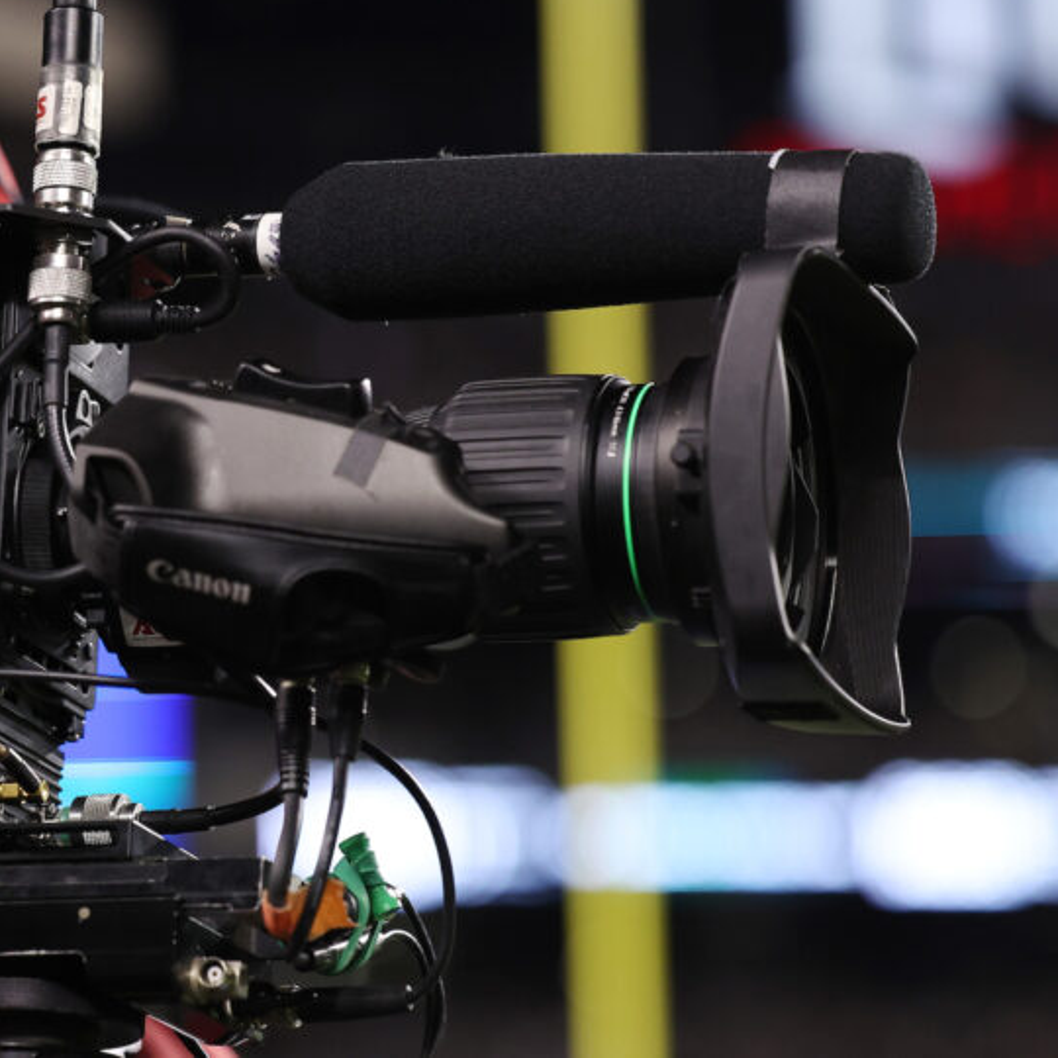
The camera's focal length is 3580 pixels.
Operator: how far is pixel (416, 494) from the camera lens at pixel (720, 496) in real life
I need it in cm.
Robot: About 10cm, straight-line.
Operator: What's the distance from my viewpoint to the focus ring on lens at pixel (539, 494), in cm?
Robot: The depth is 119cm.
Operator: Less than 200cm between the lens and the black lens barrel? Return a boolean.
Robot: true
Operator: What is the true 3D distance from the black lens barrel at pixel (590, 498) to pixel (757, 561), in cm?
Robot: About 8cm.
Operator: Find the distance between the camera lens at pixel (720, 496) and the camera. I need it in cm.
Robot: It's roughly 112cm from the lens.
